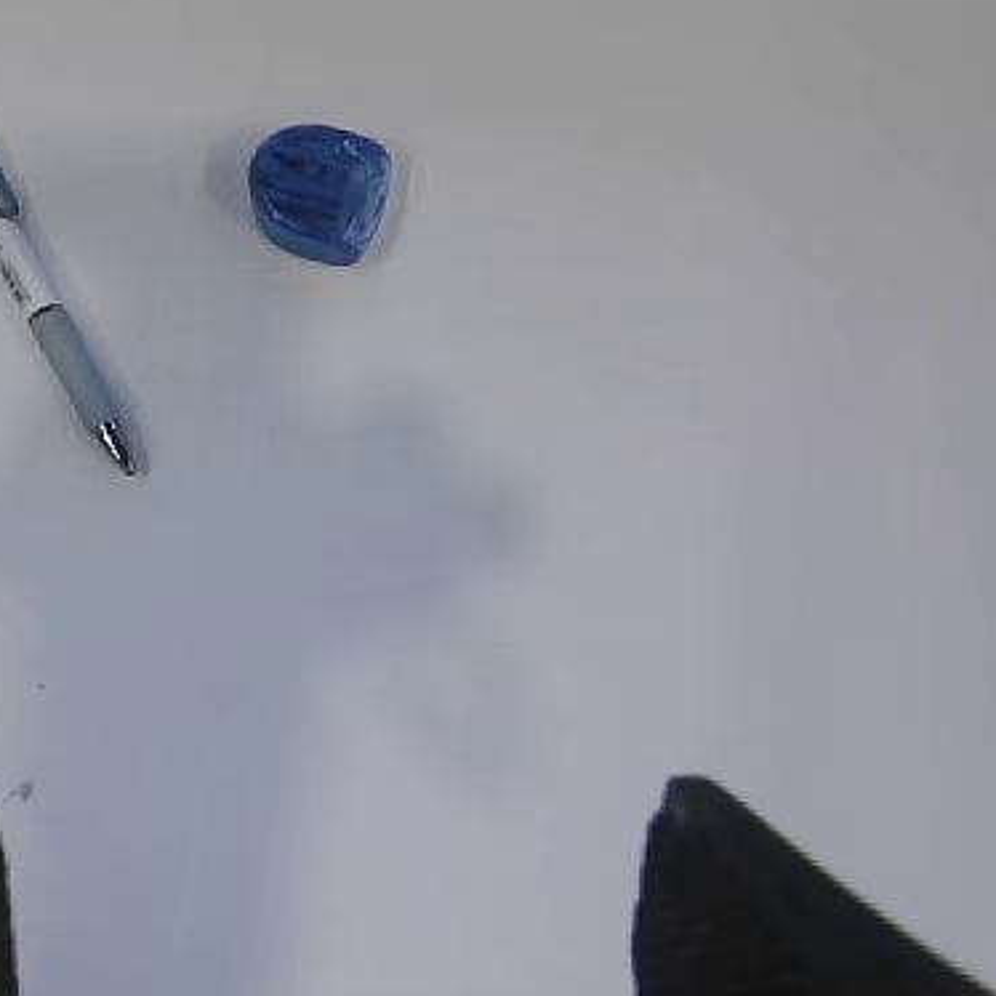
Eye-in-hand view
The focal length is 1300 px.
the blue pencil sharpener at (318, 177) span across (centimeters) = 4.2
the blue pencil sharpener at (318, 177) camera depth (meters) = 0.388
